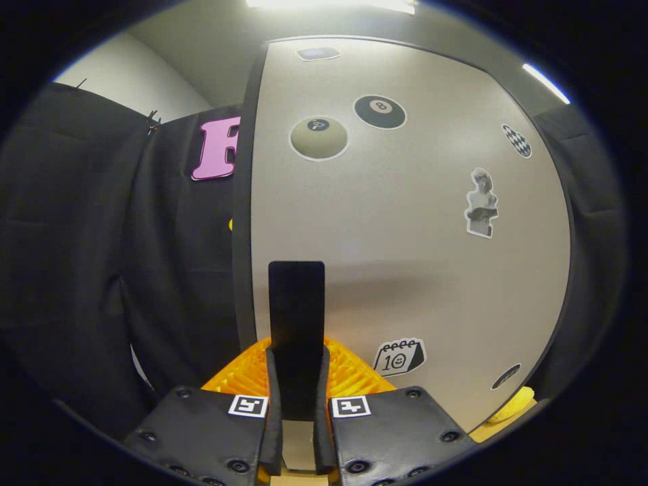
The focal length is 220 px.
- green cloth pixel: not visible
